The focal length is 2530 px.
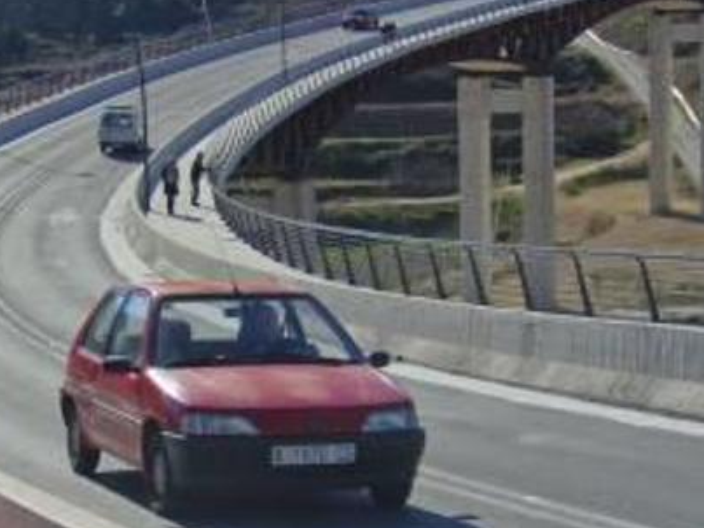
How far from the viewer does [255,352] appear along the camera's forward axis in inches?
649

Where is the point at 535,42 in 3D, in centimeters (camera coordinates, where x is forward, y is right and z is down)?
(7871, 566, -683)

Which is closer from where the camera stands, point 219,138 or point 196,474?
point 196,474

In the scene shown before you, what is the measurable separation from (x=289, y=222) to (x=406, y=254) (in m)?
7.35

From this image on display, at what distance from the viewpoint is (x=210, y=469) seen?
1541 centimetres

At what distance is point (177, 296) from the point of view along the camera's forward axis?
55.7 ft

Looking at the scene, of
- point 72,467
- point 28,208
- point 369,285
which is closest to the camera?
point 72,467

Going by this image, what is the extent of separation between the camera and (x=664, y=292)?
108 feet

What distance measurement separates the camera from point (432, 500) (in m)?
16.8

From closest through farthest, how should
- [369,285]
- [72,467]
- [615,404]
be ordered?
[72,467] < [615,404] < [369,285]

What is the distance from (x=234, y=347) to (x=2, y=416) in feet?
28.2

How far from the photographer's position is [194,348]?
653 inches

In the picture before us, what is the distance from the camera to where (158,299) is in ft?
55.6

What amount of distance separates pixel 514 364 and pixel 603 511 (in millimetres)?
10256

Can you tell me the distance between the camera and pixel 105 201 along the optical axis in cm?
7240

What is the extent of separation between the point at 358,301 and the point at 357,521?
16.0m

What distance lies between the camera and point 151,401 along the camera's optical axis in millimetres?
16023

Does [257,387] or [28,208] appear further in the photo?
[28,208]

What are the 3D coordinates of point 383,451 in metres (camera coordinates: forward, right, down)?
(15.55, 0.19, 1.15)

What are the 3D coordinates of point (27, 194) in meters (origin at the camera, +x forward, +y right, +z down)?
(75.11, -9.70, -2.07)

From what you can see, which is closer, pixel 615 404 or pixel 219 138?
pixel 615 404

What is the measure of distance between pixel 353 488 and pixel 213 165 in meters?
54.8

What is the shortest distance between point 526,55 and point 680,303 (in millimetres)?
45543
